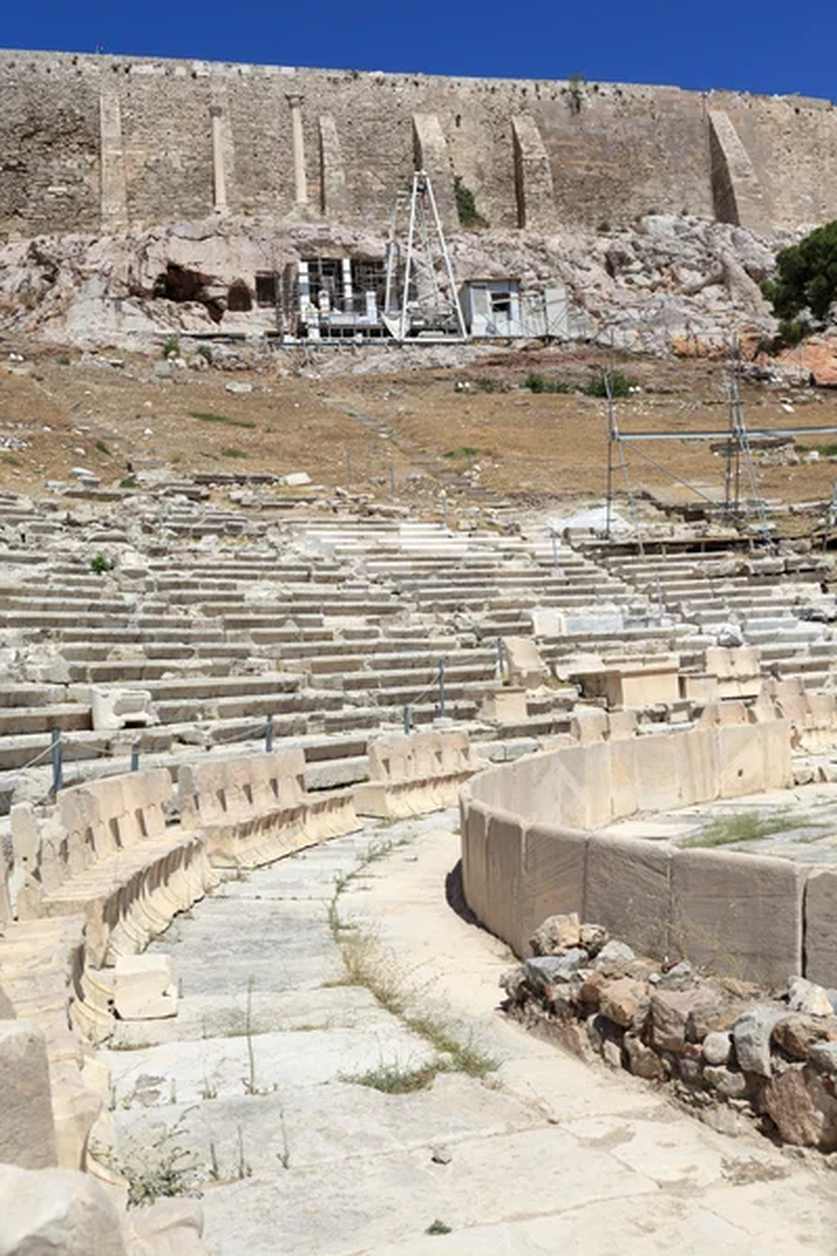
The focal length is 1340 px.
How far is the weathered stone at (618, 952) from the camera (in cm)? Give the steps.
Edges: (595, 958), (636, 958)
True size ≈ 14.9 cm
Size in the image = 636 - 595 = 41 px
Depth = focal length * true size / size in the image = 1340 * 14.9 / 41 = 487.0 cm
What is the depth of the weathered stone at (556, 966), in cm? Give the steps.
Edges: (525, 975), (588, 959)
True size ≈ 23.6 cm
Size in the image = sqrt((588 - 525)^2 + (975 - 959)^2) = 65 px
Depth = focal length * true size / size in the image = 1340 * 23.6 / 65 = 486.5 cm
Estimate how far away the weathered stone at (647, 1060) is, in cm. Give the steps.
Edges: (623, 1042), (666, 1077)
True size ≈ 17.2 cm
Size in the image = sqrt((666 - 623)^2 + (1077 - 1042)^2) = 55 px
Depth = focal length * true size / size in the image = 1340 * 17.2 / 55 = 419.1 cm
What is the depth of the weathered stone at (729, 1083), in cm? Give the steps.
Edges: (702, 1075), (750, 1091)
True size ≈ 14.5 cm
Size in the image = sqrt((750 - 702)^2 + (1091 - 1075)^2) = 51 px
Depth = focal length * true size / size in the image = 1340 * 14.5 / 51 = 381.0 cm
